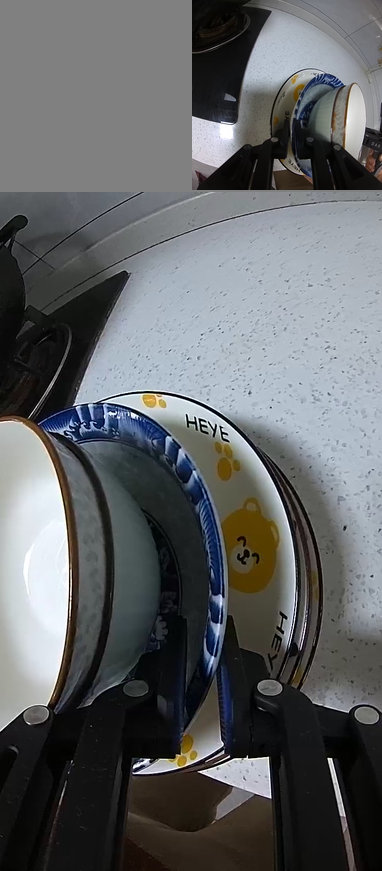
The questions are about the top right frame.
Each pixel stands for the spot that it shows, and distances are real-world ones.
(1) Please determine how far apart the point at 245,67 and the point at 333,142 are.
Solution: approx. 16.9 centimetres
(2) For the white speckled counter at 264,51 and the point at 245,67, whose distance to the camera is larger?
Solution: the white speckled counter at 264,51
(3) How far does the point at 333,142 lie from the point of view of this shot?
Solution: approx. 6.9 centimetres
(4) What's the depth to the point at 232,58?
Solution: approx. 13.3 centimetres
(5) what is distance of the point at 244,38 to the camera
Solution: approx. 15.1 centimetres
